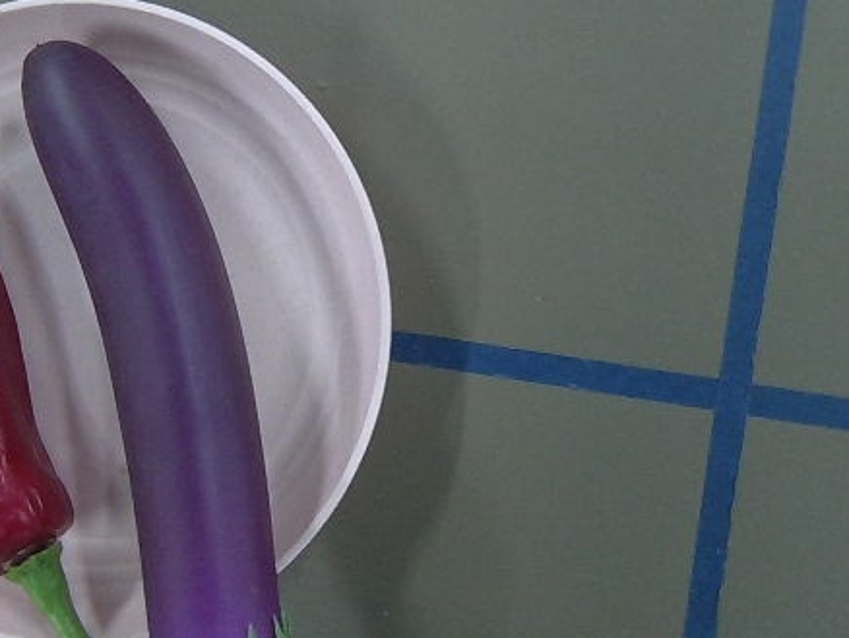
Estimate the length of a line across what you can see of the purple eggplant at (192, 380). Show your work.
True size ≈ 3.8 cm
Edges: (114, 397), (249, 368)
Size in the image = √((249 - 114)² + (397 - 368)²) = 138 px
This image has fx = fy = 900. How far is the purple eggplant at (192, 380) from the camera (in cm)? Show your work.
Distance = focal length × true size / size in the image = 900 × 3.8 / 138 = 24.8 cm
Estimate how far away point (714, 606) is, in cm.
28.0
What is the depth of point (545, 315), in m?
0.287
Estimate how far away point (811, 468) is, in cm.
27.8
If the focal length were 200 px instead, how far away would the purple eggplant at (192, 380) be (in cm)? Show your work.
Distance = focal length × true size / size in the image = 200 × 3.8 / 138 = 5.5 cm
